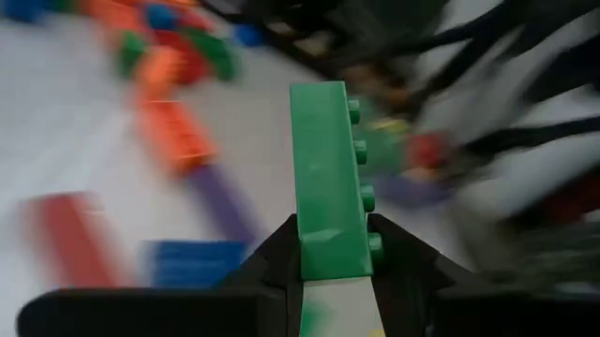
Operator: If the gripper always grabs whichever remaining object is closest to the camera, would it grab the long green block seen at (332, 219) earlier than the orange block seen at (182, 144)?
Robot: yes
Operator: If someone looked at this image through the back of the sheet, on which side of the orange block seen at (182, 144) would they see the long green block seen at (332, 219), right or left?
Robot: left
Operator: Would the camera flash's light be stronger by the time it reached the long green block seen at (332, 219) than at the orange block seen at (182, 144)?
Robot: yes
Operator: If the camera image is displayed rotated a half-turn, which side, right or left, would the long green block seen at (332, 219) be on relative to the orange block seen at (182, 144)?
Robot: left
